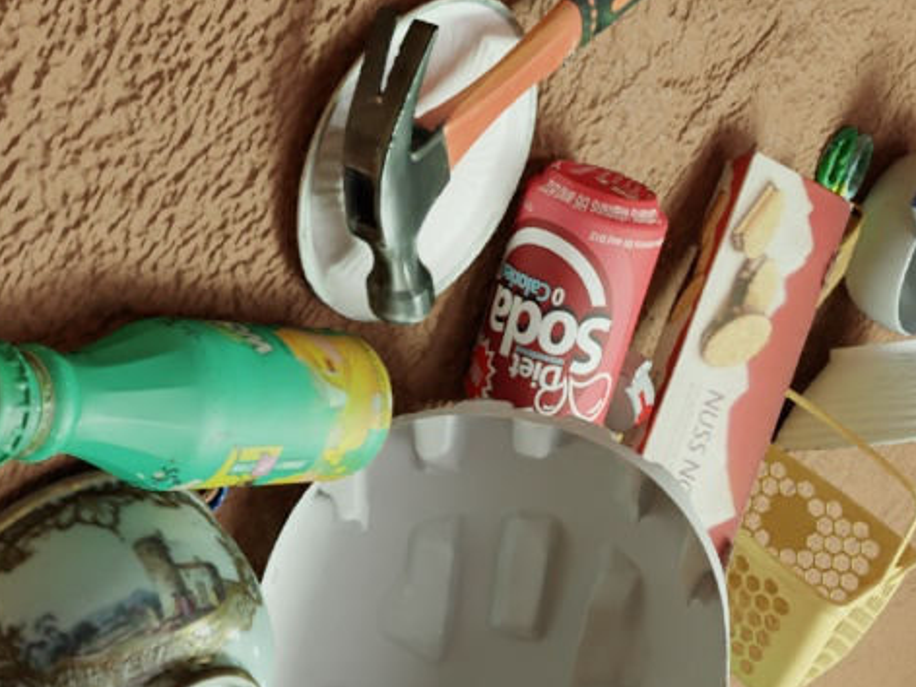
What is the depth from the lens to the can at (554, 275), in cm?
90.6
